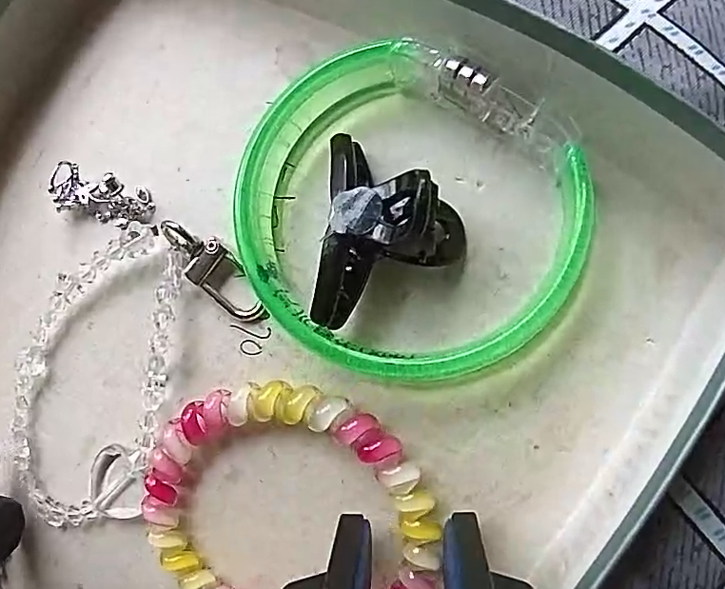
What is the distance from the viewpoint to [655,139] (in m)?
0.104

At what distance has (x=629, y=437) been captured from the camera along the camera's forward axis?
4.51 inches

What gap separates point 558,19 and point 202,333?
0.120 meters

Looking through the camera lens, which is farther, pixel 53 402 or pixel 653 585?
pixel 53 402

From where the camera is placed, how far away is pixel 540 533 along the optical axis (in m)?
0.117

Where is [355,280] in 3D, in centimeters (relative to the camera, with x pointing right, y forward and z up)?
(-0.1, 12.1, 0.3)

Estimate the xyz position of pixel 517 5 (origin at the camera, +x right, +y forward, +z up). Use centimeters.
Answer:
(2.8, 10.1, 5.7)

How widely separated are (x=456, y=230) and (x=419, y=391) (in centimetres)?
3.6

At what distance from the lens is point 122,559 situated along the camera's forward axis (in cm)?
13.7

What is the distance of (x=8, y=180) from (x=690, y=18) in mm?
205

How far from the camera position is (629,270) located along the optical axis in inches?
4.76

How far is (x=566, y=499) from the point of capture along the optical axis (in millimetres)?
117

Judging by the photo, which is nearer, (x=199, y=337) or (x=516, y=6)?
(x=516, y=6)

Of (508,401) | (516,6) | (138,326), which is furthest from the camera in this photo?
(138,326)

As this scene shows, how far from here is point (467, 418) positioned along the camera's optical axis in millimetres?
124

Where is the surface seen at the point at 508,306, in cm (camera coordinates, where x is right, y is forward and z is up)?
(3.1, 12.4, -0.2)

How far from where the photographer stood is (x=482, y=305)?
0.125 meters

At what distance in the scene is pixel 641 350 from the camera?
119mm

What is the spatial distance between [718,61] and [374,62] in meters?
0.088

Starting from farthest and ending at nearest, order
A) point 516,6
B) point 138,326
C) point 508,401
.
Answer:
point 138,326 > point 508,401 > point 516,6

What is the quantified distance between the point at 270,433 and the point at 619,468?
7.8cm

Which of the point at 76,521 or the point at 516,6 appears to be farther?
the point at 76,521

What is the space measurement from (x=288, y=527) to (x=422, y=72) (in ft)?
0.358
